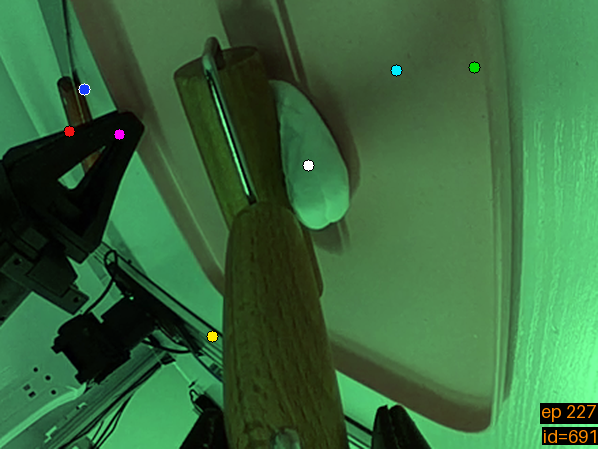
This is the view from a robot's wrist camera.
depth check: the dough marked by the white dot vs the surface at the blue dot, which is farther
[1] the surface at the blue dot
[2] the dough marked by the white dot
1
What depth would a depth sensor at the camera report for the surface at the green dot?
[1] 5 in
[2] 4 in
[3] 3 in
2
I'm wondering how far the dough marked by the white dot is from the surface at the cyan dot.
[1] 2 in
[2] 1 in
1
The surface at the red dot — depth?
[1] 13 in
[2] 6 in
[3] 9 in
3
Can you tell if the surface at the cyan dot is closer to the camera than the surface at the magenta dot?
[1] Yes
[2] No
1
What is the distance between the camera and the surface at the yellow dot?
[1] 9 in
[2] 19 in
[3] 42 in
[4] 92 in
2
